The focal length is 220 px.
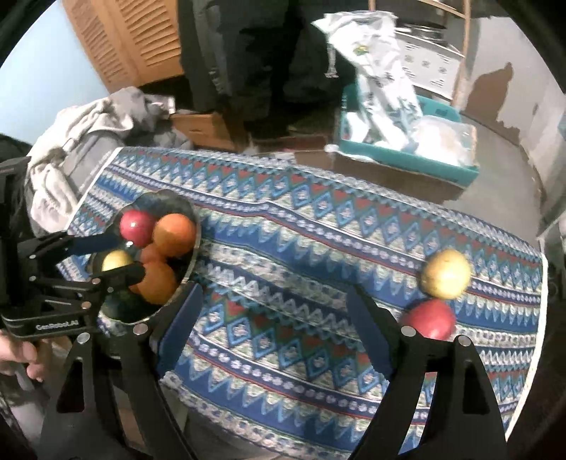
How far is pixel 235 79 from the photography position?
0.437 metres

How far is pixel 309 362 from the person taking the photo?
228mm

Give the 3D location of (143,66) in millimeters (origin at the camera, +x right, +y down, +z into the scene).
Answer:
(-527, -659, 580)

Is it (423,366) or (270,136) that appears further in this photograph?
(270,136)

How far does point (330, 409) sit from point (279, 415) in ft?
0.204

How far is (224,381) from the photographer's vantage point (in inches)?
8.30

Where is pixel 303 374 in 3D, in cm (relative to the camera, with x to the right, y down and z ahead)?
(3.6, 17.7, 22.0)

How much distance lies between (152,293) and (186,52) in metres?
0.630

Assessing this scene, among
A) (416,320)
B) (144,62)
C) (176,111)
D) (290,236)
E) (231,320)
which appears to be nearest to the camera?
(416,320)

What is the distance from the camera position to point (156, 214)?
1.186 ft

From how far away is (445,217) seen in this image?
25.6cm

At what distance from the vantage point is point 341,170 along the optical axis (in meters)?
0.485

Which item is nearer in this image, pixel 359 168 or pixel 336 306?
pixel 336 306

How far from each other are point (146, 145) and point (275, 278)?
835 millimetres

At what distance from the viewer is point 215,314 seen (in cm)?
24.9

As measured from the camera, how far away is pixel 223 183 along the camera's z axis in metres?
0.377

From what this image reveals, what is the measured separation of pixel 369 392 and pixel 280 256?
21.9 cm

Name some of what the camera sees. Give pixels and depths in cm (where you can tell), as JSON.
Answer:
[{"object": "yellow apple", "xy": [446, 273], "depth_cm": 19.7}, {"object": "dark glass bowl", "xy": [193, 255]}, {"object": "red apple", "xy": [430, 318], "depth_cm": 18.2}]
